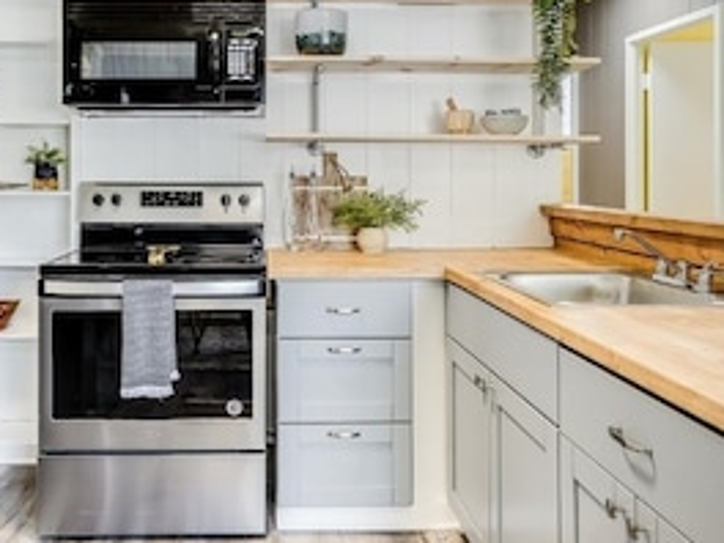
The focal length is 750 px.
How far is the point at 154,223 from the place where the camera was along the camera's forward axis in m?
2.94

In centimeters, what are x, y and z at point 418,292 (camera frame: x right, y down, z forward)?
(17, 5, 262)

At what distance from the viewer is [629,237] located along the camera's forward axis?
258cm

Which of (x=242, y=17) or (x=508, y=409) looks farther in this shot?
(x=242, y=17)

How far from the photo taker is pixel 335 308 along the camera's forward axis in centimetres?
258

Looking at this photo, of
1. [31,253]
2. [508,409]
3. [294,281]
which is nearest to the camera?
[508,409]

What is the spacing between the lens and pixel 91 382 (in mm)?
2495

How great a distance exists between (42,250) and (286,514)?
4.85ft

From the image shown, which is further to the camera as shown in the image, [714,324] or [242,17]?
[242,17]

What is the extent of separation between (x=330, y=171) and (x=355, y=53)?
0.52m

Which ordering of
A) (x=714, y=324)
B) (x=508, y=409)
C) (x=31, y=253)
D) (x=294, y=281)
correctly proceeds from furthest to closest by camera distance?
(x=31, y=253), (x=294, y=281), (x=508, y=409), (x=714, y=324)

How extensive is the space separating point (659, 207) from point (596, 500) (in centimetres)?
397

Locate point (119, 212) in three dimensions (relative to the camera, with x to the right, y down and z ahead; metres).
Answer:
(-0.98, -0.24, 2.92)

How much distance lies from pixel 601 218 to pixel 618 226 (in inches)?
5.3

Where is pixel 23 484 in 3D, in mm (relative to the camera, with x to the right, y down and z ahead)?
(-1335, 818, 2934)

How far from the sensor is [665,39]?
485cm

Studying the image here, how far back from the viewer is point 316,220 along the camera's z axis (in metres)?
3.17

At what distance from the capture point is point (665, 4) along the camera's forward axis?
4.71m

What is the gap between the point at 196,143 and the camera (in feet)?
9.97

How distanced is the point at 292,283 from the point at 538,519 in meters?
1.04

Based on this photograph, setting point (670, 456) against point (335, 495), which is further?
point (335, 495)

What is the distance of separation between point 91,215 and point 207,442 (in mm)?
1028

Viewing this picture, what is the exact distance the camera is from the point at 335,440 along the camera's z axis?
265 cm
